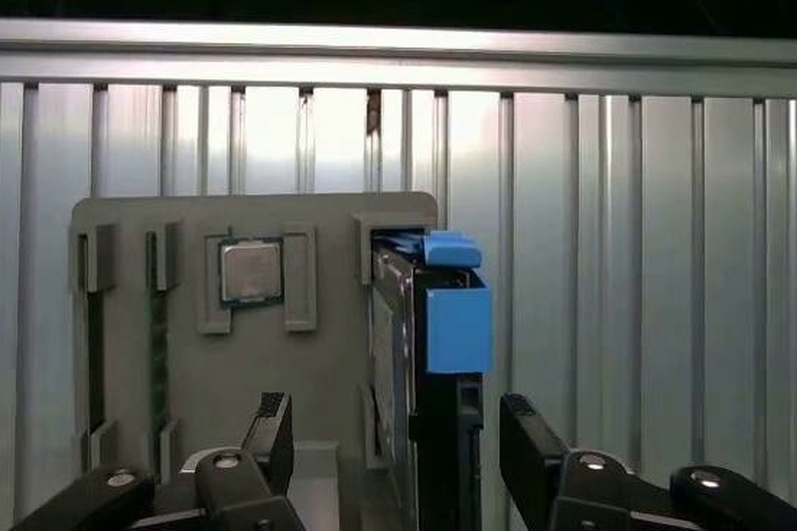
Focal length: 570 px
What's the camera's distance to the grey parts tray?
Approximately 31.5 centimetres
Looking at the picture, what's the actual width of the small square silver processor chip?
Approximately 3.2 centimetres
For this image, determine the depth of the small square silver processor chip.
Approximately 31.6 centimetres
Distance from the grey parts tray near <215, 300> to the small square silver processor chip near <251, 263>?
Approximately 2.9 centimetres
